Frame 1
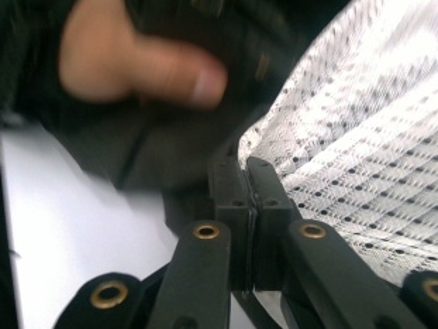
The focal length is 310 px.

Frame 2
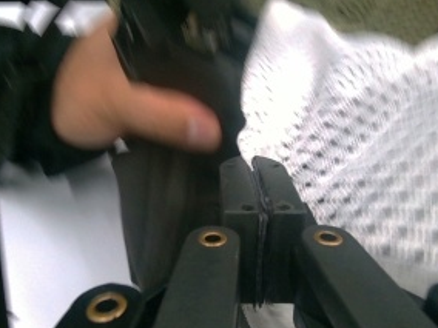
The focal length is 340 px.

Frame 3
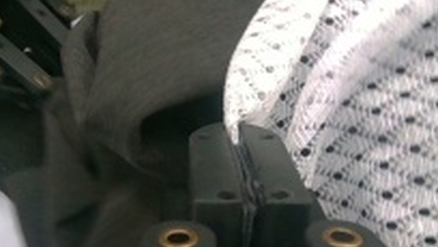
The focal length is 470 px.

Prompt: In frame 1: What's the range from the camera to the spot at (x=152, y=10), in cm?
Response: 13.8 centimeters

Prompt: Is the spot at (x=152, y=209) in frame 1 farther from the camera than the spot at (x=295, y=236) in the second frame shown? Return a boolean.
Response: True

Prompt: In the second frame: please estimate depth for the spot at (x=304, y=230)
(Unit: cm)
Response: 7.4 centimeters

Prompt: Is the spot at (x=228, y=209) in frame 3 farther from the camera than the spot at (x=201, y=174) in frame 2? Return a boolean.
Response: False

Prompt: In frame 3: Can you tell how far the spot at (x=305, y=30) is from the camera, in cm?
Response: 12.9 centimeters

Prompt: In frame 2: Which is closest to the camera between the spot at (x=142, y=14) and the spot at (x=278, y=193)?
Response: The spot at (x=278, y=193)

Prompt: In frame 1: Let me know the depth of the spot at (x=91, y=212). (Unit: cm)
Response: 20.5 centimeters

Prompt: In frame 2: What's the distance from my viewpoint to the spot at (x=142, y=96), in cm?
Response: 16.0 centimeters

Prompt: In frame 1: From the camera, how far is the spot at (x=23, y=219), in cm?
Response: 19.6 centimeters

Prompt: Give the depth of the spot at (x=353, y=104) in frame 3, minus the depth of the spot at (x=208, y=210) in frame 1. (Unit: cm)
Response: 3.6 centimeters

